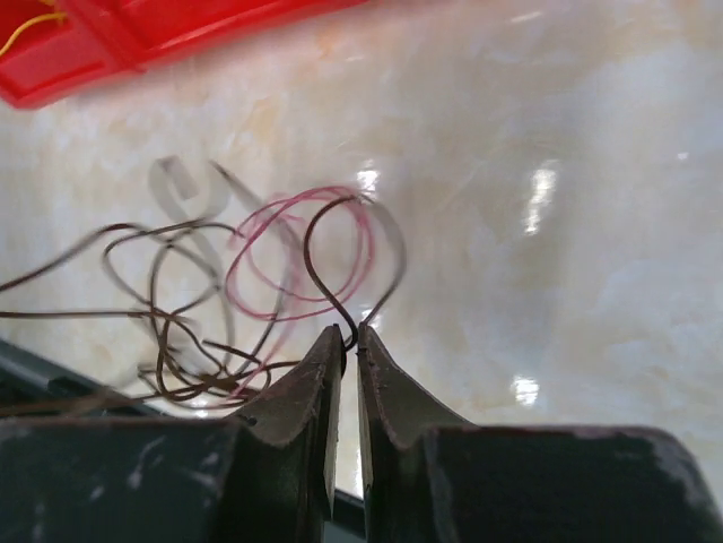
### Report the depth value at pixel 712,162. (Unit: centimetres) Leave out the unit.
12.5

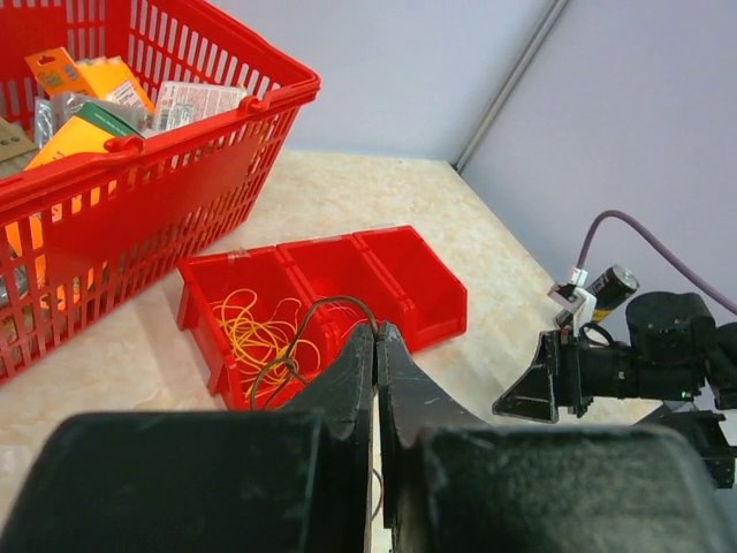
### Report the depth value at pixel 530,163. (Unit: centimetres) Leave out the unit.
102.3

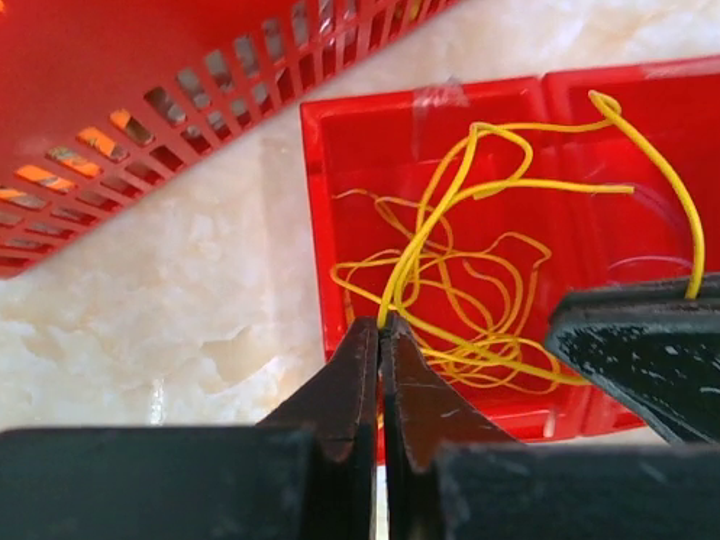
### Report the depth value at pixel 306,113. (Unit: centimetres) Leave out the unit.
26.9

